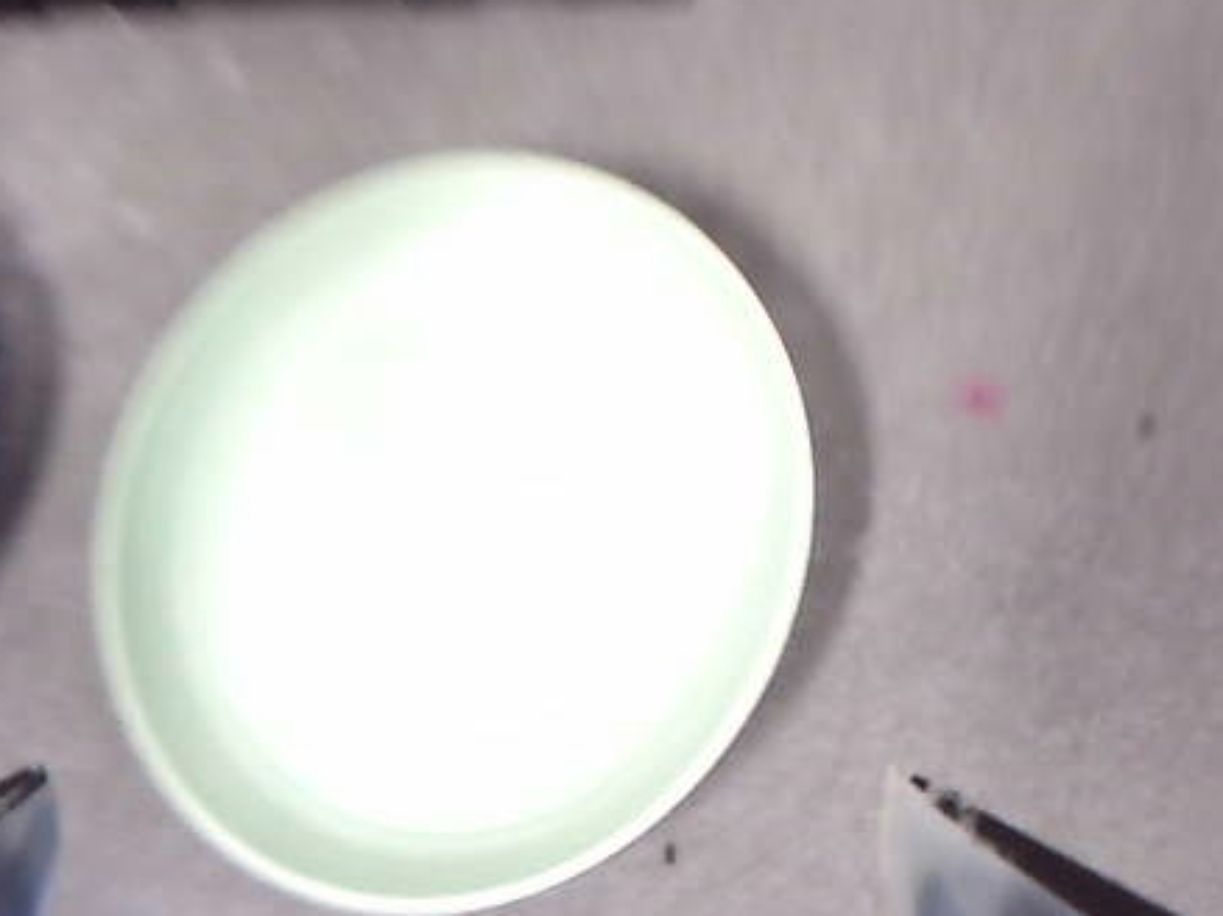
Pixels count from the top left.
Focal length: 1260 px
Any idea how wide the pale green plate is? About 0.205 m
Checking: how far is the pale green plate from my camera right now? About 0.350 m
